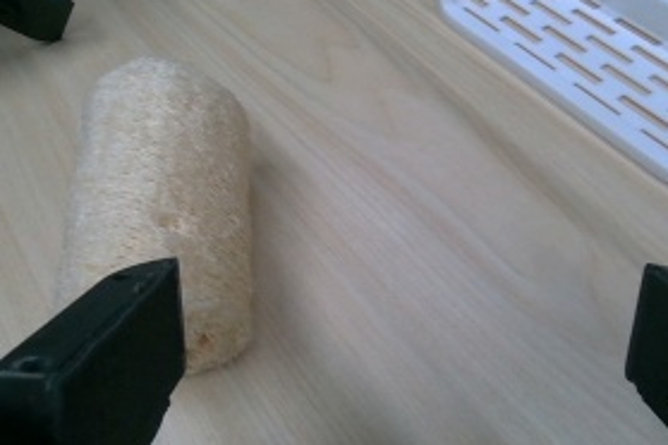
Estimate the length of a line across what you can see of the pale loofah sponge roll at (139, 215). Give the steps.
Real size ≈ 4.5 cm
Endpoints: (68, 215), (247, 215)
Size in the image = 247 - 68 = 179 px
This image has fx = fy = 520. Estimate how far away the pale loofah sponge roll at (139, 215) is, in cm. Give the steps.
Depth = focal length * real size / size in the image = 520 * 4.5 / 179 = 13.1 cm
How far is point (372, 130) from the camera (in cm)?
19.9
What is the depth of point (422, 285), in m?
0.163
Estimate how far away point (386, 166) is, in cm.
18.9
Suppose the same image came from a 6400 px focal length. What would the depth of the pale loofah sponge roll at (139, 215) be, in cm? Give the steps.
Depth = focal length * real size / size in the image = 6400 * 4.5 / 179 = 160.9 cm
